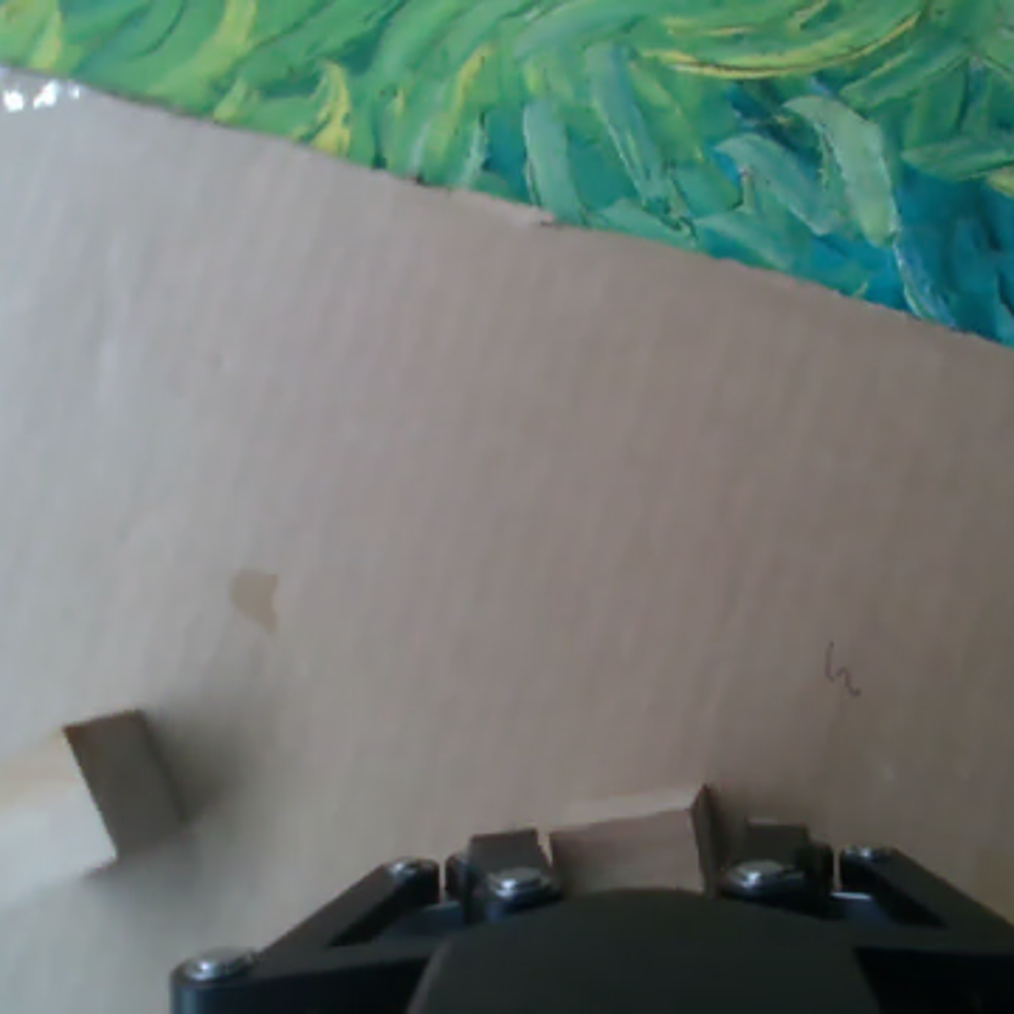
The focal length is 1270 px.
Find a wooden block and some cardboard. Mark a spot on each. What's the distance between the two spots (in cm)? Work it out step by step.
Wooden block: at (69, 804), depth ≈ 26.8 cm
Cardboard: at (519, 516), depth ≈ 29.2 cm
Difference across the image ≈ 10.9 cm
Depth difference = 29.2 − 26.8 = 2.4 cm
Straight-line distance = √(difference across the image² + depth difference²) = √(10.9² + 2.4²) = 11.2 cm
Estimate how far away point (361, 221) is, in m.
0.301
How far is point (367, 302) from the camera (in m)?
0.299
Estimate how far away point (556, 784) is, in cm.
28.8
